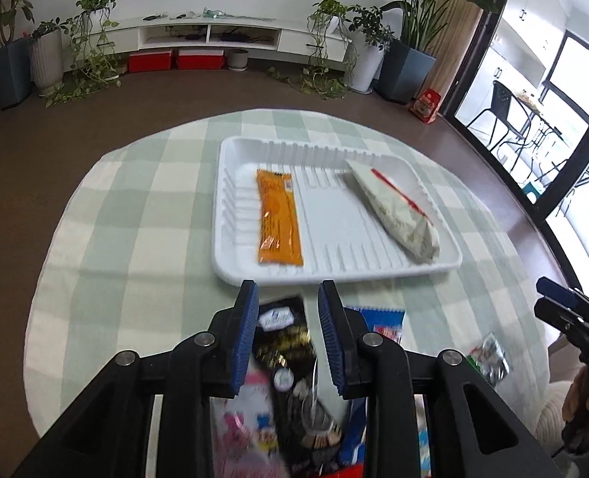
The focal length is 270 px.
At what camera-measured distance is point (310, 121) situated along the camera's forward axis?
0.451 meters

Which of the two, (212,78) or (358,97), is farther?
(358,97)

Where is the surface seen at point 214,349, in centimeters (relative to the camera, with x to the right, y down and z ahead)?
(-2.4, 3.4, 7.4)

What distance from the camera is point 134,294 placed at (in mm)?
198

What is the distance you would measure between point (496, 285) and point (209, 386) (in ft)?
1.351

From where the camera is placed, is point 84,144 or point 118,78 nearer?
point 84,144

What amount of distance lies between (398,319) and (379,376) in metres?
0.183

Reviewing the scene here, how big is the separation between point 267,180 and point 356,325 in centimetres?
25.7

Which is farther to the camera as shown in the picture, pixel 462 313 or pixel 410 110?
pixel 410 110

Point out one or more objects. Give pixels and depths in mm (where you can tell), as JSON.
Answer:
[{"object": "glossy black packet", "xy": [282, 333], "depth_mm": 188}, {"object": "white tray", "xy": [338, 275]}]

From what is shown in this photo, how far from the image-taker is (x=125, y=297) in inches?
7.66

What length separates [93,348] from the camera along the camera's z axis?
158 mm

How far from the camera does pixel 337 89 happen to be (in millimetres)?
1869

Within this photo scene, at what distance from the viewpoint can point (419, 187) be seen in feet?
1.142

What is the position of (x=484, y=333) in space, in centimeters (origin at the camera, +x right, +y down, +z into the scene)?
(23.7, 12.2, 25.8)

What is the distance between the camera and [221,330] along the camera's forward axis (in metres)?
0.085

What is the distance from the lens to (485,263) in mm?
335

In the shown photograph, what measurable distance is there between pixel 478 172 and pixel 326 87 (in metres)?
1.449
